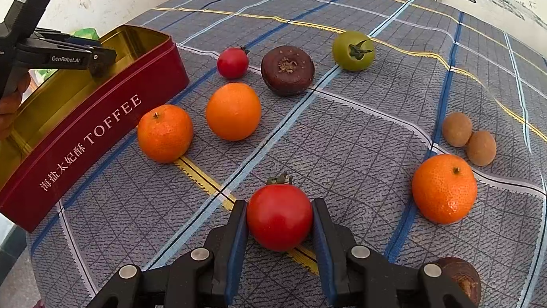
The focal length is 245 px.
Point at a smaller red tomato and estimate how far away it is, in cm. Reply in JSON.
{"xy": [233, 62], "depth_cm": 20.2}
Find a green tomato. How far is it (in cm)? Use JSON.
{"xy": [353, 51], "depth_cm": 18.5}
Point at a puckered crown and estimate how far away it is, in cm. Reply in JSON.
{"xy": [288, 71], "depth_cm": 17.9}
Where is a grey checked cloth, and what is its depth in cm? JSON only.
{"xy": [360, 145], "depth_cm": 15.1}
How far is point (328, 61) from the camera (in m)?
0.221
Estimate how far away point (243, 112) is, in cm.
14.8
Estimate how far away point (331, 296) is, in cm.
6.6
